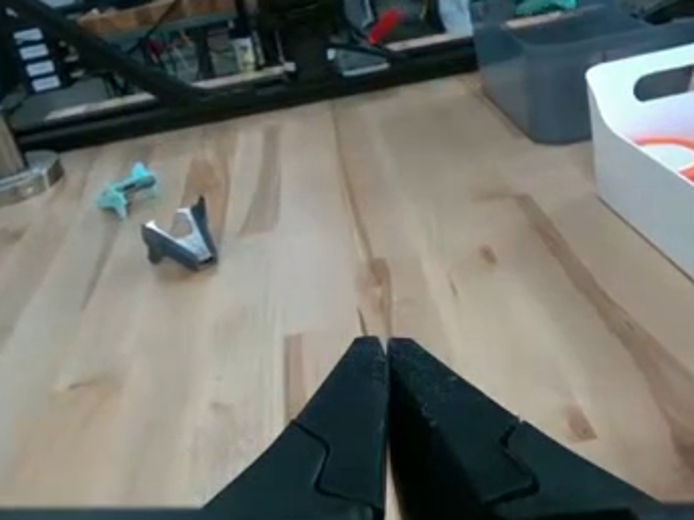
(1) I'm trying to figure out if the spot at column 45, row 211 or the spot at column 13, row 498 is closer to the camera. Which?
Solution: The spot at column 13, row 498
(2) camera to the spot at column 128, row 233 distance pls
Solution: Approx. 513 mm
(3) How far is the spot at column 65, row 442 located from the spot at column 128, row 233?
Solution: Approx. 225 mm
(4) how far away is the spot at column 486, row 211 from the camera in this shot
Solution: Approx. 448 mm
